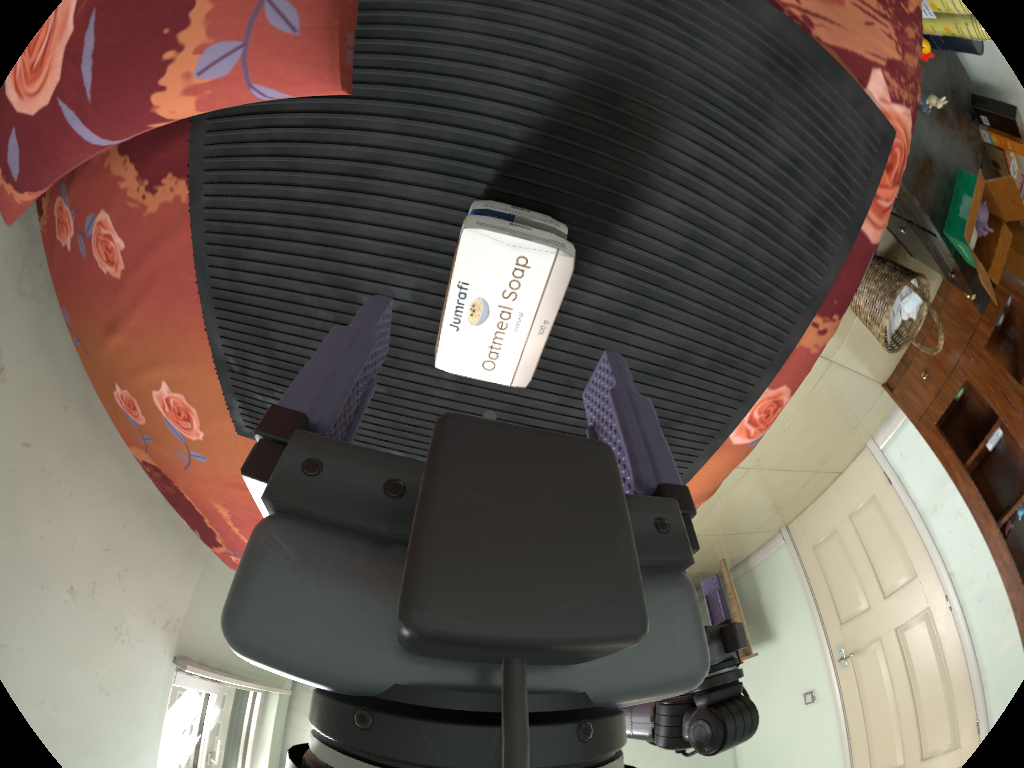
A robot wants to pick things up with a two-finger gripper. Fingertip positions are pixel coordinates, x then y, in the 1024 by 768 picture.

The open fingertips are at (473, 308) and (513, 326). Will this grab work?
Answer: No

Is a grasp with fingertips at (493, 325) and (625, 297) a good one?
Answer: No

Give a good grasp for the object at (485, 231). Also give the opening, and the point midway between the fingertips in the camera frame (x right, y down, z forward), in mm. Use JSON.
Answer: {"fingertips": [[435, 278], [564, 311]], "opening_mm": 83, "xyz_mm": [-7, -55, 213]}

